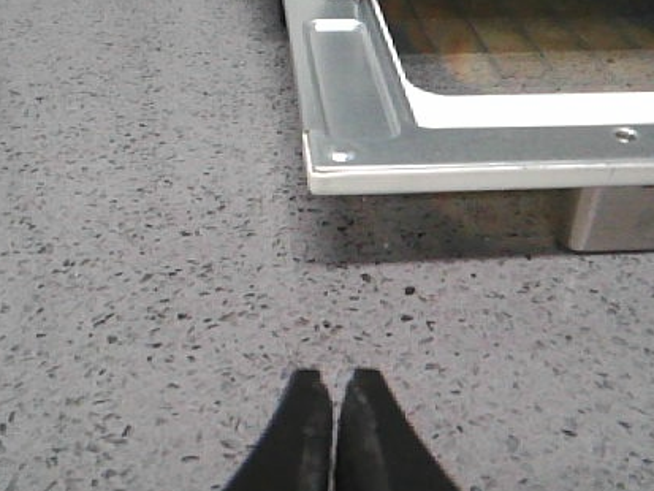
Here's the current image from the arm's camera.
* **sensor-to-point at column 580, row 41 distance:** 335 millimetres
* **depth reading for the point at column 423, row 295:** 204 millimetres
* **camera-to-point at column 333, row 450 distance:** 95 millimetres
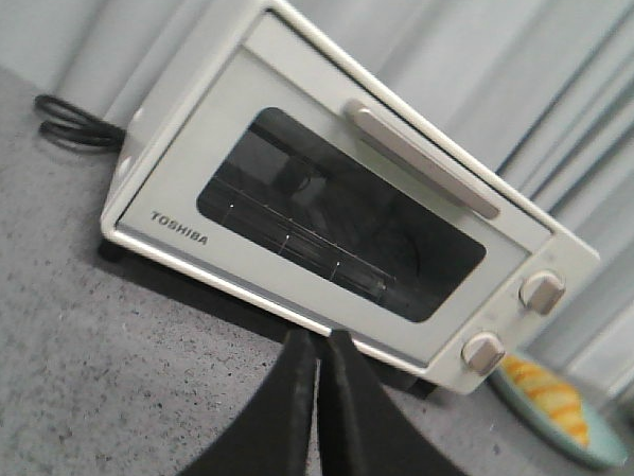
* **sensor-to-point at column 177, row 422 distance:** 294 millimetres
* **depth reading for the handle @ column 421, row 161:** 338 millimetres
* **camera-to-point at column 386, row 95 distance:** 326 millimetres
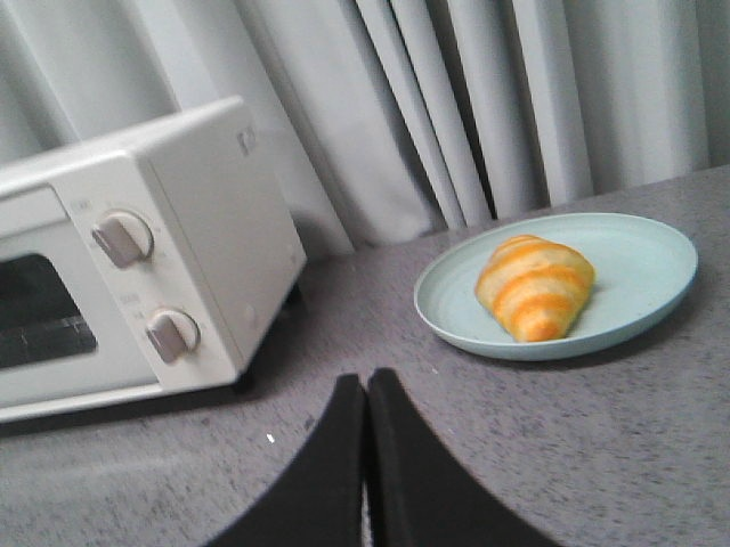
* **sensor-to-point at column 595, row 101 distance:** 581 millimetres
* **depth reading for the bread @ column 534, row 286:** 378 millimetres
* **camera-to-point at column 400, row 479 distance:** 74 millimetres
